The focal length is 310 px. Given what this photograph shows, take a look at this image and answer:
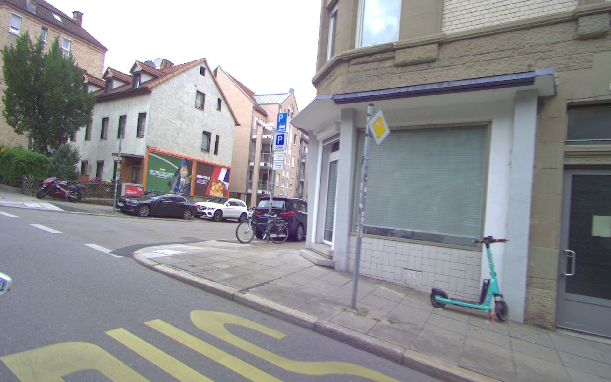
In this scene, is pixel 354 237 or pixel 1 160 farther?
pixel 1 160

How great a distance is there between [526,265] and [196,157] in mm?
22608

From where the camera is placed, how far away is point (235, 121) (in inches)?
1065

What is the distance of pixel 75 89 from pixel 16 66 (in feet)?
9.19

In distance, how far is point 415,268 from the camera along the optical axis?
5.88 metres

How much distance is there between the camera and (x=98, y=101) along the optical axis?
2327cm

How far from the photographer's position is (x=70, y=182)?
16582 millimetres

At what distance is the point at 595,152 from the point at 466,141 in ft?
5.80

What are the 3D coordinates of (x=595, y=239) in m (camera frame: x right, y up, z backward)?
(4.34, -0.58, -4.72)

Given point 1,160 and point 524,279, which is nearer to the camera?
point 524,279

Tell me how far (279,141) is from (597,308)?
27.9 ft

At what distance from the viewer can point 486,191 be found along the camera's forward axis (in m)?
5.41

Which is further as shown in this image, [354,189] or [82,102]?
[82,102]

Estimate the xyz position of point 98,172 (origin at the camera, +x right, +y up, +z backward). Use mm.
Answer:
(-15298, 1916, -23025)

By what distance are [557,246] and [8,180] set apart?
2290 cm

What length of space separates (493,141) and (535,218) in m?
1.37

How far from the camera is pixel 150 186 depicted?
2061cm

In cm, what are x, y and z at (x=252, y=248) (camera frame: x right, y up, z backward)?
(-152, -131, -882)

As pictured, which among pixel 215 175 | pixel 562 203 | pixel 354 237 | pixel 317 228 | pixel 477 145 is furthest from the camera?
pixel 215 175

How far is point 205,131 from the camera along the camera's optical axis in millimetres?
24390

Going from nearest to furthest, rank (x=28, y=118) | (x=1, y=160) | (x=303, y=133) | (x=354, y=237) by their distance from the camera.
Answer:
(x=354, y=237) → (x=303, y=133) → (x=1, y=160) → (x=28, y=118)

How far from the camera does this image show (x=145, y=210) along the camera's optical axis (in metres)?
16.0

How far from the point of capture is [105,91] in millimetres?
23183
